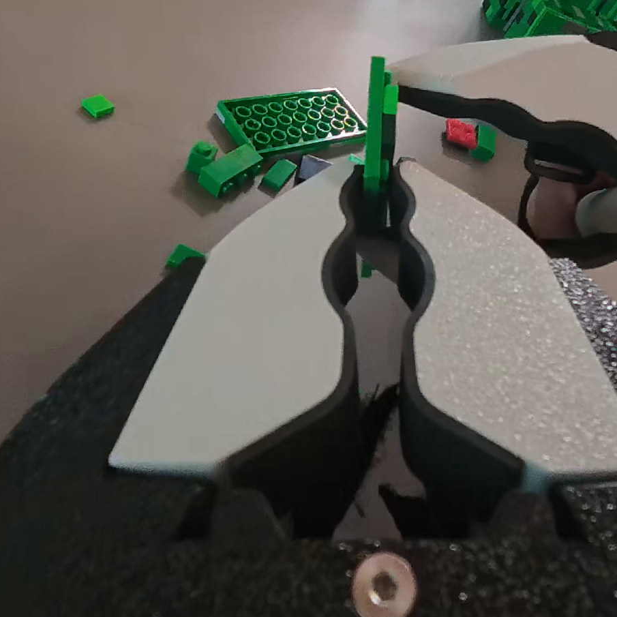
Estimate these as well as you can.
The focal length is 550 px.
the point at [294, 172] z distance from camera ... 22.4 centimetres.
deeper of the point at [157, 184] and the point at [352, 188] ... The point at [157, 184].
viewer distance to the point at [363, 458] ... 17.2 centimetres.
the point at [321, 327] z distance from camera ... 8.4 centimetres.
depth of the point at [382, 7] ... 33.4 centimetres.
